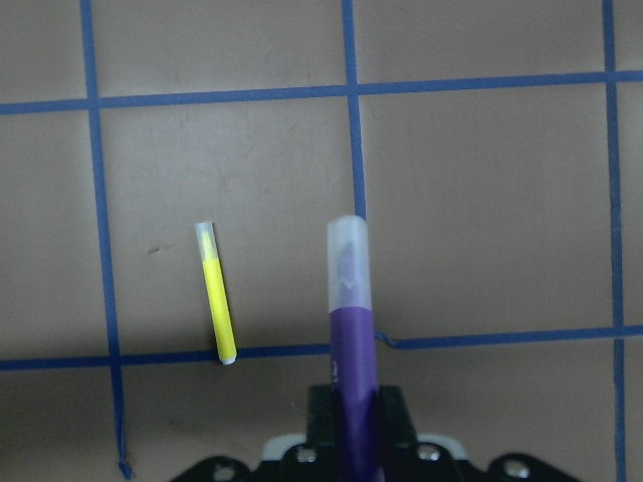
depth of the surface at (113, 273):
17 inches
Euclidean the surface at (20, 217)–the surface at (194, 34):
9 inches
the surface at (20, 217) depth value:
17 inches
